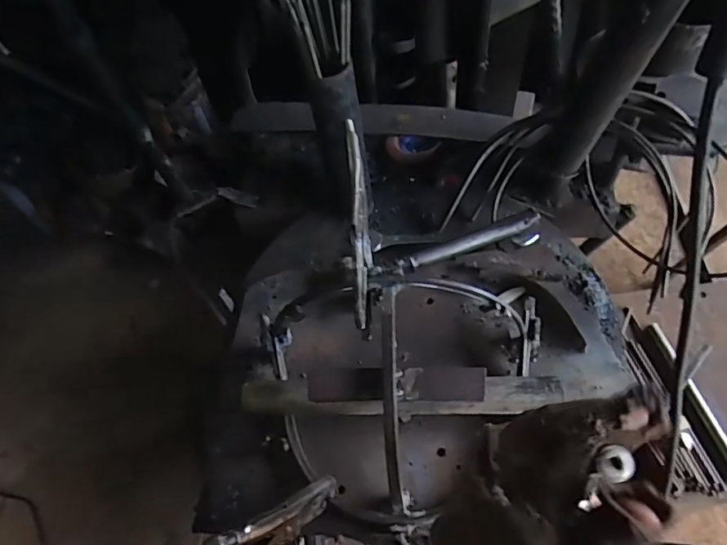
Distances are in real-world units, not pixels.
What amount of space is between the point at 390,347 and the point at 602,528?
21.4 centimetres

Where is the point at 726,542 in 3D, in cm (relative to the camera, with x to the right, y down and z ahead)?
(79.1, 59.0, 113.3)

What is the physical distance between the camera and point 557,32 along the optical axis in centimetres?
67.5

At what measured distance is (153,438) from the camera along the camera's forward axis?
148.3cm

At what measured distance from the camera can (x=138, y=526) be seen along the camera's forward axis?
135.2cm

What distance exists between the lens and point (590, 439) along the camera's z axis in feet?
0.774

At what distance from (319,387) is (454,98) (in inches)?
19.15

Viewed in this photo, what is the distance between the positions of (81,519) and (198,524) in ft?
3.698

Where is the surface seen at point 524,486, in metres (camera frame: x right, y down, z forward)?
(0.076, 0.101, 0.244)

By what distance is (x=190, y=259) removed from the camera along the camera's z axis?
1683 mm

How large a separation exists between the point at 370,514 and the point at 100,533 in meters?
1.200

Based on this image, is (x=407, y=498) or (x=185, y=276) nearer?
(x=407, y=498)

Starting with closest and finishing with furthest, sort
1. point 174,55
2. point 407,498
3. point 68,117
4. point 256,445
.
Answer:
point 407,498 → point 256,445 → point 68,117 → point 174,55

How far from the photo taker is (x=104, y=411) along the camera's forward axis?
1.486 meters

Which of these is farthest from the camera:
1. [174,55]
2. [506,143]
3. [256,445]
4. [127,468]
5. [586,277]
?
[174,55]

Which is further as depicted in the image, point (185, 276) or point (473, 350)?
point (185, 276)

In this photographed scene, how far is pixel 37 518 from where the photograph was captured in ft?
4.319

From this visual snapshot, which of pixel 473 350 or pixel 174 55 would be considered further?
pixel 174 55

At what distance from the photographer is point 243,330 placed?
581 millimetres

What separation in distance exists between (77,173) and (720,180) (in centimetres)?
199.5

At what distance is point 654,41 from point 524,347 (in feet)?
0.990

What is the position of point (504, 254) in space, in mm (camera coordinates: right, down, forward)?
(160, -20, 591)

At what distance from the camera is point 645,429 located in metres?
0.242
